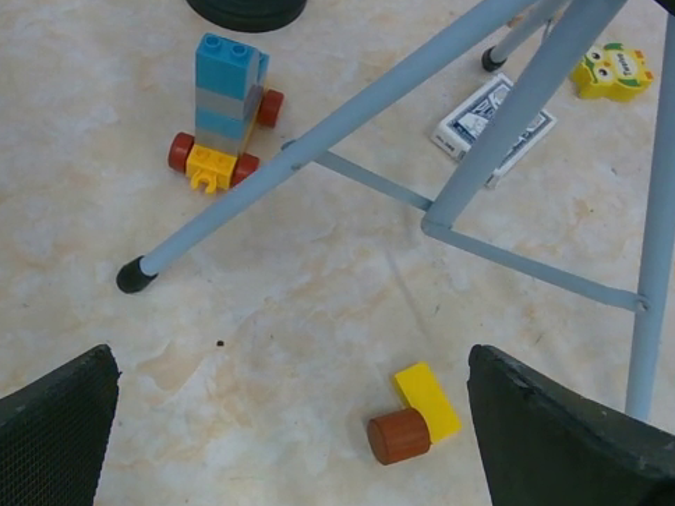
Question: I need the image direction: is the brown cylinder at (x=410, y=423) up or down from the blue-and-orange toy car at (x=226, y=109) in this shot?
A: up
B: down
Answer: B

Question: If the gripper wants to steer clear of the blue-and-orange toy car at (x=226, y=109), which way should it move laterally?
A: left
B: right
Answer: B

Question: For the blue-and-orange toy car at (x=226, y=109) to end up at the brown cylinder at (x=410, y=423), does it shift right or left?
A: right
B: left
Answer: A

